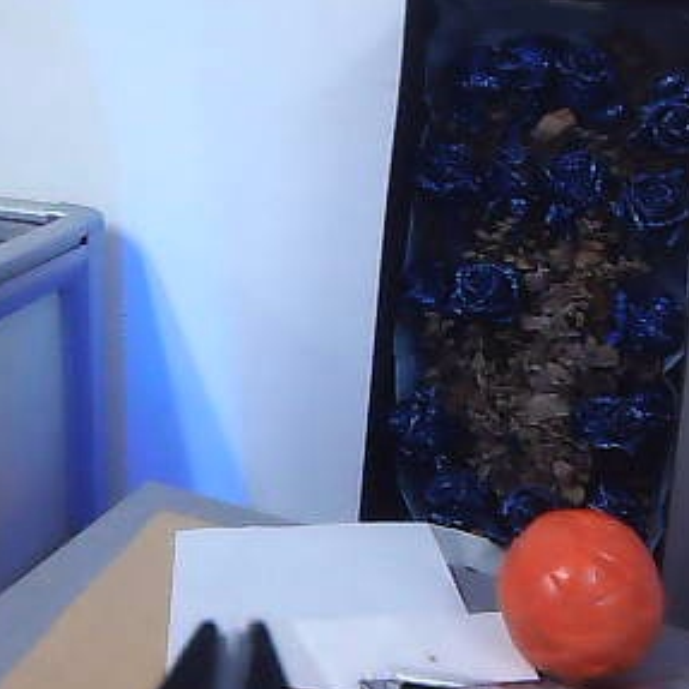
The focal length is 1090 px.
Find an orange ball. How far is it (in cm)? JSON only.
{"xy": [584, 603], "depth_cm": 49.2}
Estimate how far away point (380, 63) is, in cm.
86.8
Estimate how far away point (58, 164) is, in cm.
98.8
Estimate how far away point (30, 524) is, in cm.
90.5
